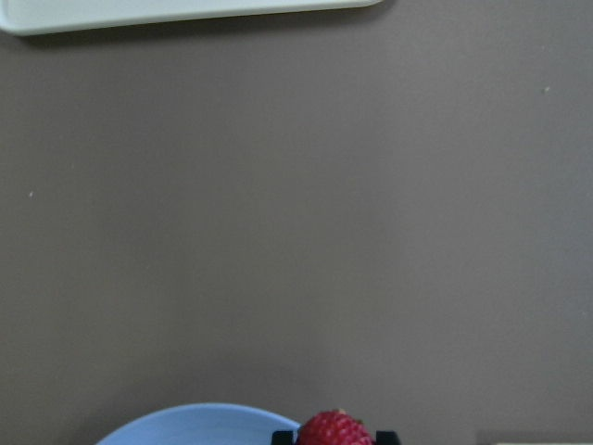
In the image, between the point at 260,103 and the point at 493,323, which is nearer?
the point at 493,323

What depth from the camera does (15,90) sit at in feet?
1.017

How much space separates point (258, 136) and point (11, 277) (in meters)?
0.197

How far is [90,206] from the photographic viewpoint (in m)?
0.295

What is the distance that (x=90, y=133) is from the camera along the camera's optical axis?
0.987 feet

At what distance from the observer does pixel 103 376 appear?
0.924 feet

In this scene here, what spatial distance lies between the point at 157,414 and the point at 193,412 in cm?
2.1

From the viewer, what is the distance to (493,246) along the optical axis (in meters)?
0.269

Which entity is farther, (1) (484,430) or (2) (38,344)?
(2) (38,344)

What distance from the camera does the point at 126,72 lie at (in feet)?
0.996

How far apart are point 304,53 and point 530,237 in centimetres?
19.0

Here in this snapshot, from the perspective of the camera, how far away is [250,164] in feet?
0.947

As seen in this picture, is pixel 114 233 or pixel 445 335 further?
pixel 114 233

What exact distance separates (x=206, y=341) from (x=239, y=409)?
0.053 meters

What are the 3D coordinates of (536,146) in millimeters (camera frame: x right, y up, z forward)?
(153, 47, 273)

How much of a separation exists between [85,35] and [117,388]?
0.815ft

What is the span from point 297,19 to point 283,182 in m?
0.114

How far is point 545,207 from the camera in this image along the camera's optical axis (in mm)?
269

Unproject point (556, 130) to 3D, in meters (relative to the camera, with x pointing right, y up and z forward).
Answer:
(0.165, 0.058, 0.273)

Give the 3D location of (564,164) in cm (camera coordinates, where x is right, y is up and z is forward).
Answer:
(16.9, 3.6, 27.0)

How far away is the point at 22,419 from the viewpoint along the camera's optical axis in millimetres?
283
